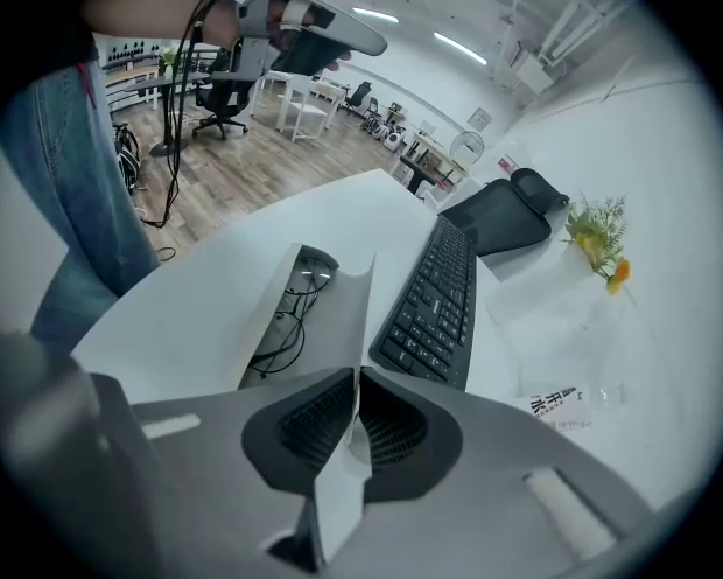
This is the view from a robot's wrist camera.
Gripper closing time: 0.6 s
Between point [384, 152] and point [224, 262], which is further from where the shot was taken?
Probably point [384, 152].
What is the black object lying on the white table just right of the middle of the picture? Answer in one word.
Keyboard
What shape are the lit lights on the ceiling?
Long, thin strips
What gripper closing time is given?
The gripper closing time is 0.6 s.
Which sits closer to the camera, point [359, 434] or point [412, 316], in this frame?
Pretty sure it's point [359, 434].
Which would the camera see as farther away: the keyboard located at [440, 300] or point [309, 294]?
The keyboard located at [440, 300] is further.
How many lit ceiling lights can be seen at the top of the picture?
There are two lit ceiling lights.
